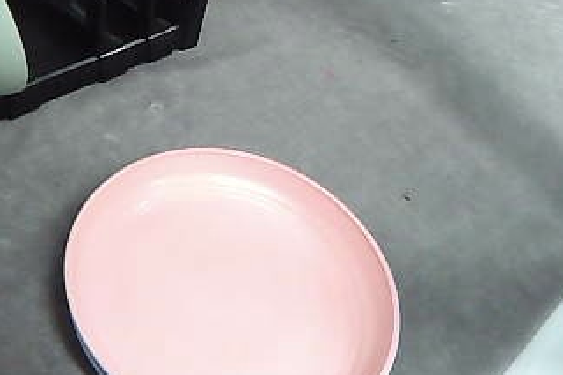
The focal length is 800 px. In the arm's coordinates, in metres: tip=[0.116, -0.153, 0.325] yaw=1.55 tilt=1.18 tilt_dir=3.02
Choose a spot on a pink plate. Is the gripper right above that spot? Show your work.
Pink plate: at (233, 298)
Spot straight below the gripper: below the image
Offset right in the image ≈ 0.032 m
Offset up in the image ≈ 0.229 m
Image right, in the arm's axes = (cos(yaw), sin(yaw)) = (cos(1.55), sin(1.55)) = (0.021, 1.000)
Image up, in the arm's axes = (-sin(yaw), cos(yaw)) = (-1.000, 0.021)
Move = offset right × image right + offset up × image up = 0.032 × (0.021, 1.000) + 0.229 × (-1.000, 0.021) = (-0.228, 0.037) m
New position = tip + move = (0.116, -0.153) + (-0.228, 0.037) = (-0.112, -0.116) m
Length of the move = √((-0.228)² + 0.037²) = 0.231 m
Lined up (within 0.02 m)? 0.231 ≥ 0.02, so no
